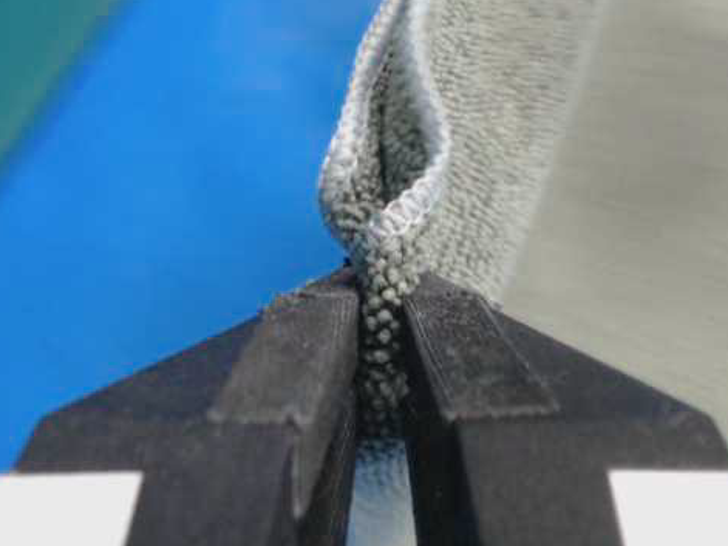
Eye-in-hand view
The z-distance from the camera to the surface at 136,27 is 0.29 meters.
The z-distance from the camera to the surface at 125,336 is 0.26 meters.
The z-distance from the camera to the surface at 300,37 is 0.29 meters.
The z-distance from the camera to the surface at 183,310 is 0.26 meters.
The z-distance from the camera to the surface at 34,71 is 0.29 meters.
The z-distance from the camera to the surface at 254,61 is 0.29 meters.
